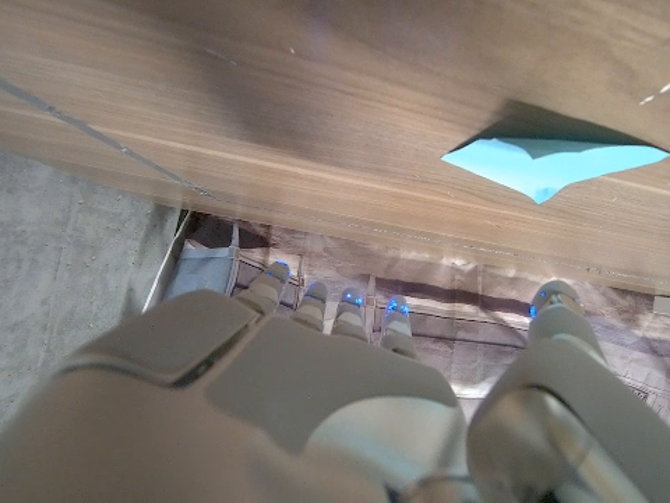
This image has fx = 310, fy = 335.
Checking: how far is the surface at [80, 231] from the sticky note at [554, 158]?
The distance of the surface at [80, 231] from the sticky note at [554, 158] is about 70.9 cm.

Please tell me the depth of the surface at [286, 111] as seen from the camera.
From where the picture was taken, the surface at [286, 111] is about 16.9 cm away.

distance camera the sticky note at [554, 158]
From the lens, the sticky note at [554, 158] is about 13.4 cm away.

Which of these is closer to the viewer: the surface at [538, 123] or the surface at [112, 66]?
In the depth comparison of the surface at [538, 123] and the surface at [112, 66], the closer one is the surface at [538, 123].

